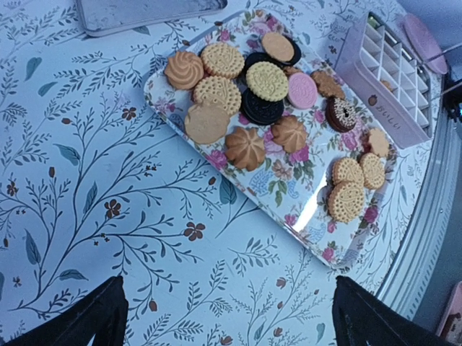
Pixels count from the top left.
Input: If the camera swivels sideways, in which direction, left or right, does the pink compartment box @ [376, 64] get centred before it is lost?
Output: right
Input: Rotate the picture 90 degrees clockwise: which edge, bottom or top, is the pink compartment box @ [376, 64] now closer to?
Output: bottom
